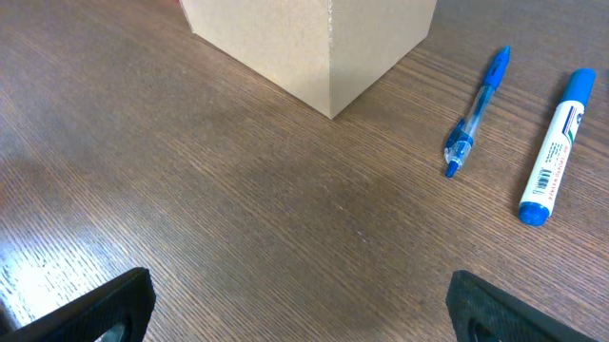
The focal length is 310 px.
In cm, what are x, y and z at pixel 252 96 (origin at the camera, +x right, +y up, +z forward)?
(-4.3, 6.4, 26.9)

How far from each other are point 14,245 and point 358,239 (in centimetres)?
23.8

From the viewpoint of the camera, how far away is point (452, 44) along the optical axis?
0.278 metres

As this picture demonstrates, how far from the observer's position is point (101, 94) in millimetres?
291

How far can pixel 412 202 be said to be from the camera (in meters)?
0.202

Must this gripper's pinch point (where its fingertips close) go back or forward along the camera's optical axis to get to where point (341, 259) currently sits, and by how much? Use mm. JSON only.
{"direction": "forward", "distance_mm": 93}

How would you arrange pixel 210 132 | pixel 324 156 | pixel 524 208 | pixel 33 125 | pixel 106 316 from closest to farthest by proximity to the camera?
pixel 106 316
pixel 524 208
pixel 324 156
pixel 210 132
pixel 33 125

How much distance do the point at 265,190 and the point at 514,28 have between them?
27.2 cm

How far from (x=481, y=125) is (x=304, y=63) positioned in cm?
13.9

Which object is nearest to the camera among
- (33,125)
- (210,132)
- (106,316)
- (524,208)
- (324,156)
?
(106,316)

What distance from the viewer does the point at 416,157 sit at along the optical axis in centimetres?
22.0

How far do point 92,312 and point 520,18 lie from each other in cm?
37.7

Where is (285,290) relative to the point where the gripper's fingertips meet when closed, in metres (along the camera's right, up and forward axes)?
(-0.009, -0.036, 0.086)

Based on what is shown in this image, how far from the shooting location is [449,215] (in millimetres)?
195

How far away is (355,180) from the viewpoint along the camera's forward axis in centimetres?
21.5

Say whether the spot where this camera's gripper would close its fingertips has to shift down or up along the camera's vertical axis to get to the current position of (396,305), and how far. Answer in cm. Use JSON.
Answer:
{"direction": "down", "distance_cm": 4.1}

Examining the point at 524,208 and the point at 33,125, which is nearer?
the point at 524,208

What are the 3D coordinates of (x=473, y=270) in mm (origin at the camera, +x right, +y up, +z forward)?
(99, -58, 176)

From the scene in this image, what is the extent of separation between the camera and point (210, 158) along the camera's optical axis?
9.37 inches

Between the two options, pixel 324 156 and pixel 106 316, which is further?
pixel 324 156

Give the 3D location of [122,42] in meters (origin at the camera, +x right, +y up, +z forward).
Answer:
(-0.195, 0.139, 0.333)

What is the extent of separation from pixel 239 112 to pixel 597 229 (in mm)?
254

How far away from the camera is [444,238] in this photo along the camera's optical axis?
0.615 feet

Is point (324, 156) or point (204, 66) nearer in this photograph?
point (324, 156)

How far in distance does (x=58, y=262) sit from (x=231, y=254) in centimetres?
11.9

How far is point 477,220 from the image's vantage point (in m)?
0.191

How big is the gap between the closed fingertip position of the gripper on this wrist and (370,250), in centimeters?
10.4
